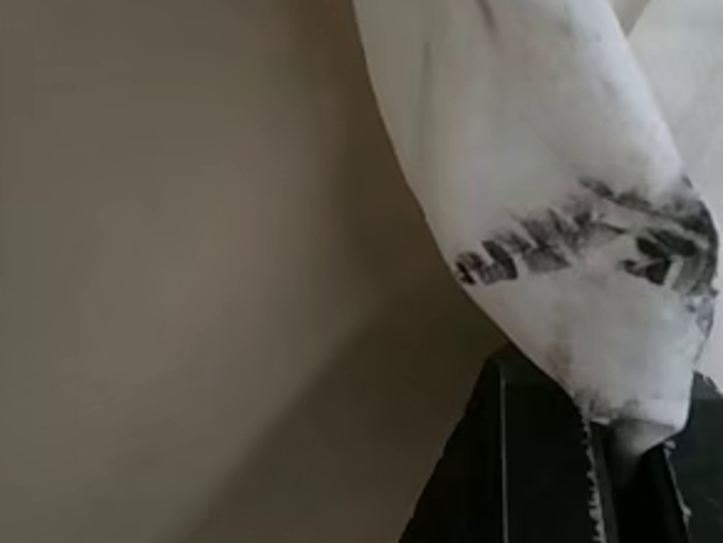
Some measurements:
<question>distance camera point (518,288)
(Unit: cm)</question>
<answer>6.7</answer>
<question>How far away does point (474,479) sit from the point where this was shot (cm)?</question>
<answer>6.4</answer>
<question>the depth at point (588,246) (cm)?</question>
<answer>6.4</answer>
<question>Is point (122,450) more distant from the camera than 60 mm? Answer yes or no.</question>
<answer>yes</answer>
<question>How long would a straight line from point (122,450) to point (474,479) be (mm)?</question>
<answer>32</answer>
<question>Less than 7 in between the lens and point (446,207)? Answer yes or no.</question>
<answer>yes</answer>
